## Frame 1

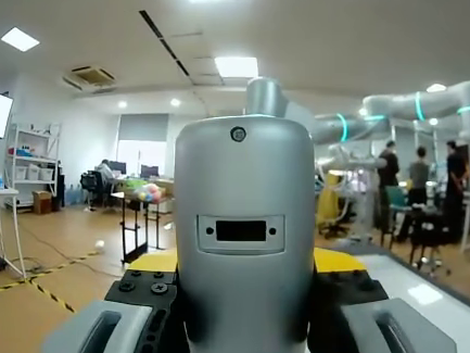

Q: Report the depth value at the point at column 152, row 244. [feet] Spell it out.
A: nine feet
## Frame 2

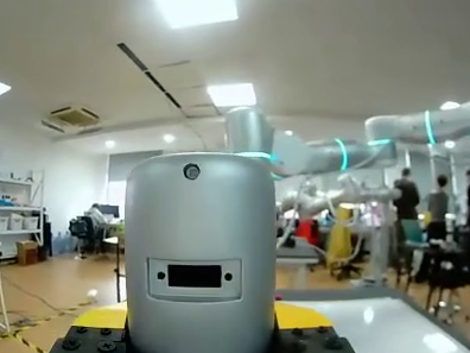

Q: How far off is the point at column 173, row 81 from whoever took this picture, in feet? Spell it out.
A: ten feet
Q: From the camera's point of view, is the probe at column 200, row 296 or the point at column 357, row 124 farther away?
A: the point at column 357, row 124
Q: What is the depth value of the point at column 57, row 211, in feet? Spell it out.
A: fourteen feet
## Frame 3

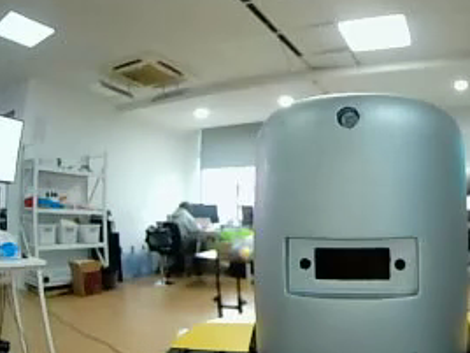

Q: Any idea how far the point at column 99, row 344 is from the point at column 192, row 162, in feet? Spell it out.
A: fourteen feet
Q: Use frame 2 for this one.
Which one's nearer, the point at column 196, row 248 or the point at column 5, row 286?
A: the point at column 196, row 248
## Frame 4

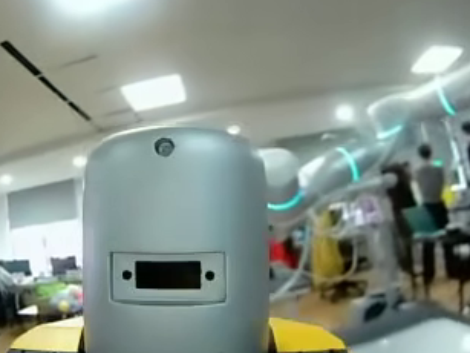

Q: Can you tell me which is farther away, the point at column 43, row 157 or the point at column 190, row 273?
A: the point at column 43, row 157
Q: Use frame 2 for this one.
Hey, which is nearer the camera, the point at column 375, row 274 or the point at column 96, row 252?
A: the point at column 375, row 274
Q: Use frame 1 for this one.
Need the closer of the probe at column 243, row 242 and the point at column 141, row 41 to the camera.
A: the probe at column 243, row 242
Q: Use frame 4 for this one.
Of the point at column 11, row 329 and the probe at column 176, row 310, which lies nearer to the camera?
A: the probe at column 176, row 310
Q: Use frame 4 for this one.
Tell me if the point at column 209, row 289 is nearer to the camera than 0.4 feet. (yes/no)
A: yes
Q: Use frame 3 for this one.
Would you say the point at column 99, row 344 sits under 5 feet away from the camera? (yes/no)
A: no
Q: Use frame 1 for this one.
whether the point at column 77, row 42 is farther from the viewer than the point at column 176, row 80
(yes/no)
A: no
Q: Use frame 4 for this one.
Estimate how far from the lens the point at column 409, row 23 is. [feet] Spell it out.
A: nine feet
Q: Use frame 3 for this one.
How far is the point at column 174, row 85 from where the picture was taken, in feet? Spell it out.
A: fifteen feet
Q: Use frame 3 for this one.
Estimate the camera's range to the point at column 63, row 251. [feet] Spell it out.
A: fourteen feet
